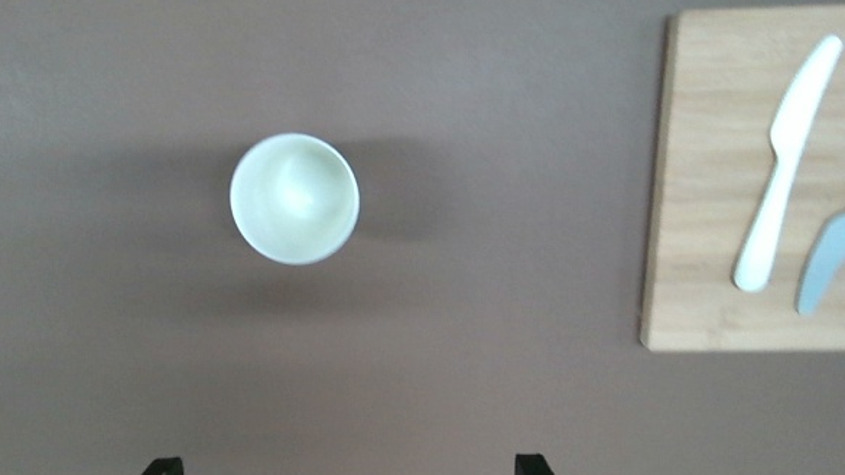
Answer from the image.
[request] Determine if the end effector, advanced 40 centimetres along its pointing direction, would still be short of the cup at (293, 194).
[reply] No
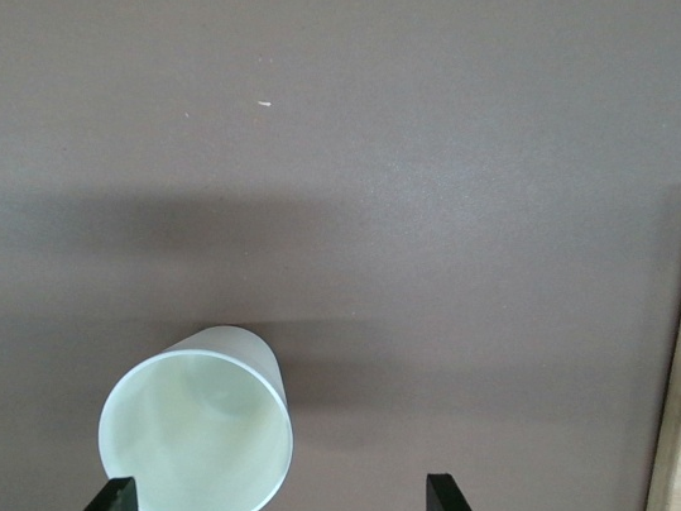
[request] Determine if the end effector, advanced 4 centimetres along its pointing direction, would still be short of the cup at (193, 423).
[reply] Yes
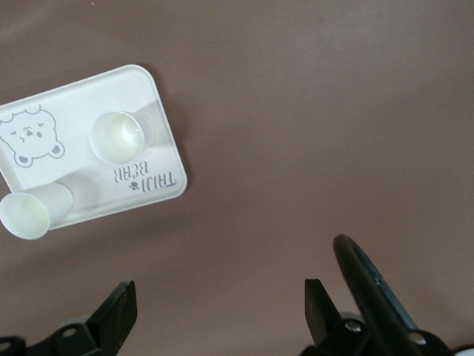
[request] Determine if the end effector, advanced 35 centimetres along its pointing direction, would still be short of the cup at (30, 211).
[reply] No
